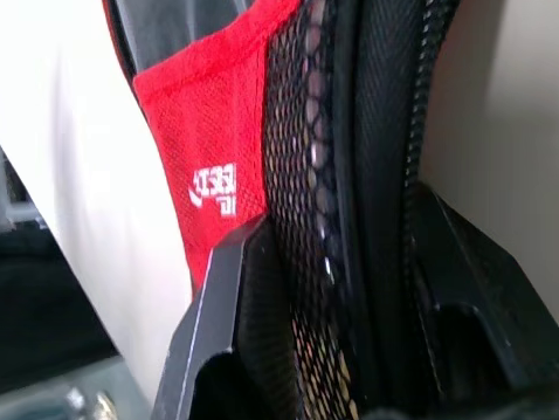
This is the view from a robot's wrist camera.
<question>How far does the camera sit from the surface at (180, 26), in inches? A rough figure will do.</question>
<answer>6 in</answer>
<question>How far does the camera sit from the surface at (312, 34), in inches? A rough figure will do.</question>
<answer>3 in</answer>
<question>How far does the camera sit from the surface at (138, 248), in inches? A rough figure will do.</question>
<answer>9 in</answer>
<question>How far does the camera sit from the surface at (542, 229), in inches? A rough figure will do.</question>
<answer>3 in</answer>
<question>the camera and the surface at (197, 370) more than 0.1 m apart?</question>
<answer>no</answer>
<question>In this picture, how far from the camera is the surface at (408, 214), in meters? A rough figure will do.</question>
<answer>0.07 m</answer>
